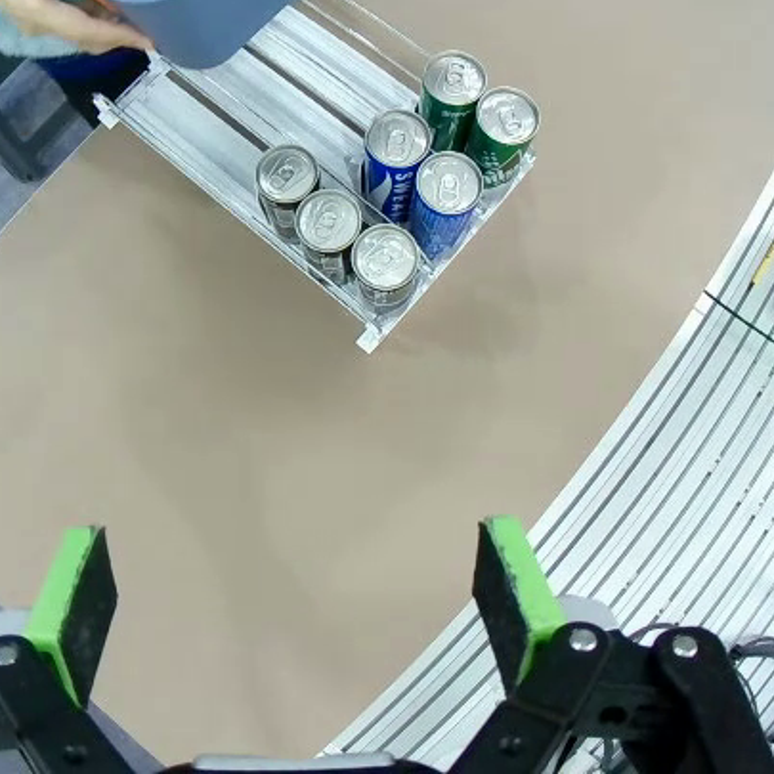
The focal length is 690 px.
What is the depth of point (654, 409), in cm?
71.6
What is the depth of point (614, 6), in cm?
67.4
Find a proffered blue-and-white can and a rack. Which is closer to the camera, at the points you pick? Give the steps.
Proffered blue-and-white can: at (400, 138), depth ≈ 51.6 cm
Rack: at (327, 65), depth ≈ 68.2 cm
Depths: 51.6 < 68.2
Answer: proffered blue-and-white can
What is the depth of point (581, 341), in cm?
61.3
